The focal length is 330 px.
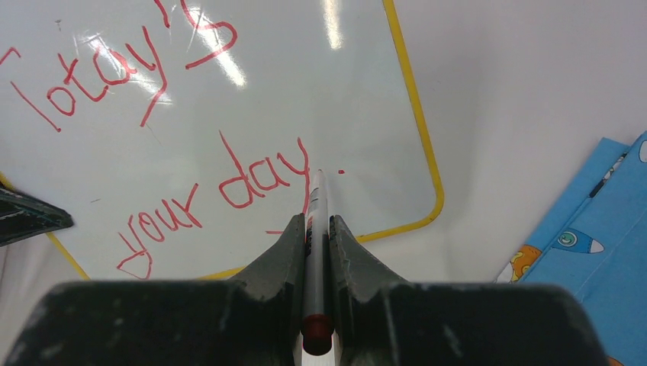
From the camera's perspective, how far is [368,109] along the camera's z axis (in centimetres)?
22.0

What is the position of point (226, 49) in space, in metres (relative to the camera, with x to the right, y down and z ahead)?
(-0.063, -0.089, 0.217)

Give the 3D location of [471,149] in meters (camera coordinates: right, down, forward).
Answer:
(0.140, -0.032, 0.308)

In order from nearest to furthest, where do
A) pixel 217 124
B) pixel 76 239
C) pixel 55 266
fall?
1. pixel 217 124
2. pixel 76 239
3. pixel 55 266

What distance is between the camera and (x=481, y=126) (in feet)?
1.036

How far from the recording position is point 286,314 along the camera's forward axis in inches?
2.53

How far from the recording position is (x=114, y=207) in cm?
31.0

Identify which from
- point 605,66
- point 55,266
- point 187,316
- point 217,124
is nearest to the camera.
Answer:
point 187,316

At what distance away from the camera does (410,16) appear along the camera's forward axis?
0.350 meters

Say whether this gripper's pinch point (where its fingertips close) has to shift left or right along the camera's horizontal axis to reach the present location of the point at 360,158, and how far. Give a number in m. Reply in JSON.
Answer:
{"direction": "right", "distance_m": 0.029}

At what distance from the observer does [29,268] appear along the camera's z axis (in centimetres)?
44.0

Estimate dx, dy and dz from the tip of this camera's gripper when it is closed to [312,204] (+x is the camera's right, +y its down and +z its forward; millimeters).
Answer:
(-3, -6, 19)

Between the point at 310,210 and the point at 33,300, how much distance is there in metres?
0.453

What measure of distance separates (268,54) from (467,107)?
0.217 m

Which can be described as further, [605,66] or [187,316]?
[605,66]

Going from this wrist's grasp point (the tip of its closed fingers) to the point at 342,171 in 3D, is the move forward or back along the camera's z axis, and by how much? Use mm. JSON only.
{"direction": "forward", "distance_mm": 93}

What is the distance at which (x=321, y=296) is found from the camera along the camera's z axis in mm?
93

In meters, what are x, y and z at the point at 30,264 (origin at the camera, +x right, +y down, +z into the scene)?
(-0.394, 0.109, 0.442)

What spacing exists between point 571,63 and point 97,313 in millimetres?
407

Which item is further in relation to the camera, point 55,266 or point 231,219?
point 55,266

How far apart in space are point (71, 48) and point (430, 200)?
30.0 centimetres

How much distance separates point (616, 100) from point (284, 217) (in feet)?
0.996

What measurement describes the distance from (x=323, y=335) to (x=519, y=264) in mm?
219

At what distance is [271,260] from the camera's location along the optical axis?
0.092 m

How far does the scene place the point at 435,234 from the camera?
0.282 m

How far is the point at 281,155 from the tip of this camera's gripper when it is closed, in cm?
10.3

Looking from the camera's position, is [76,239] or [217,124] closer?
[217,124]
